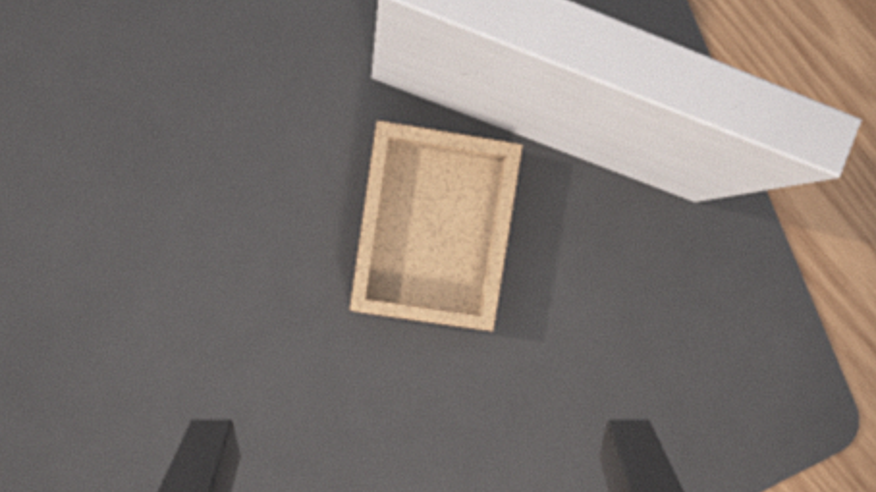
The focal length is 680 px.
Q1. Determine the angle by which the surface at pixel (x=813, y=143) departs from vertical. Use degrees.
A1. 90

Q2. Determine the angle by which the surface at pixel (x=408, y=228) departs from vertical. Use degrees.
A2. 90

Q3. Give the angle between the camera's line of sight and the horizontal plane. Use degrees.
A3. 83

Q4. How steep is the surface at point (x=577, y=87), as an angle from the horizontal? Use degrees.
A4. 90

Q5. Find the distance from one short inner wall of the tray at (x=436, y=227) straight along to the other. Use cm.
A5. 7.5

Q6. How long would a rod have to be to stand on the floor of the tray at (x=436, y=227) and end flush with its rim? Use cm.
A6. 0.8

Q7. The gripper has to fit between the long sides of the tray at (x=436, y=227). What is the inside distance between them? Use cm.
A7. 5.5

